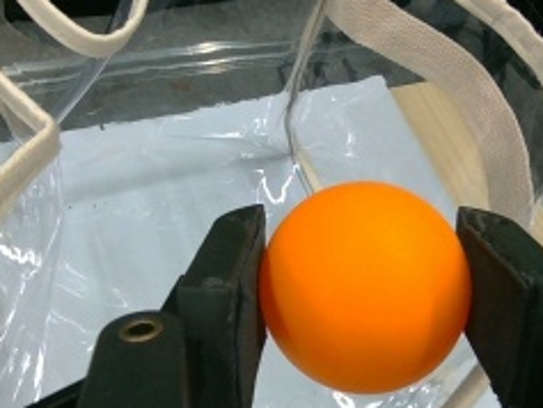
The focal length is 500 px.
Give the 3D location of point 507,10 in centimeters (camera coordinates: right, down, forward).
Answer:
(9.9, -8.2, 20.2)

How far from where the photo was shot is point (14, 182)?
5.61 inches

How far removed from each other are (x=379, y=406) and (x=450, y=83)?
0.660ft

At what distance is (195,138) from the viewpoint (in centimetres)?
39.2

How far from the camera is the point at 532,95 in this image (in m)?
0.201

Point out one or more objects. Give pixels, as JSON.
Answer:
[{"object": "orange ball", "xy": [365, 285]}]

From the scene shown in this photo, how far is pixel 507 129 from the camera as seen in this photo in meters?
0.220

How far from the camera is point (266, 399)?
0.304 meters

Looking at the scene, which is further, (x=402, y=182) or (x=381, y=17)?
(x=402, y=182)

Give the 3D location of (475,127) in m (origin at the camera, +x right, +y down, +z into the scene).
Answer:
(0.100, -0.038, 0.237)

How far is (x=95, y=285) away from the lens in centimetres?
32.9

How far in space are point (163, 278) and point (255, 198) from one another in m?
0.089

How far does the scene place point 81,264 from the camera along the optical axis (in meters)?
0.335

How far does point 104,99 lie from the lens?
0.398 m

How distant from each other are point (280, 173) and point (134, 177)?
10.7 centimetres

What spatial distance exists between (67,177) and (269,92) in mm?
169

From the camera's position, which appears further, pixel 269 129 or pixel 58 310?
pixel 269 129

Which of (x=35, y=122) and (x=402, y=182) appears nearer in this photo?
(x=35, y=122)
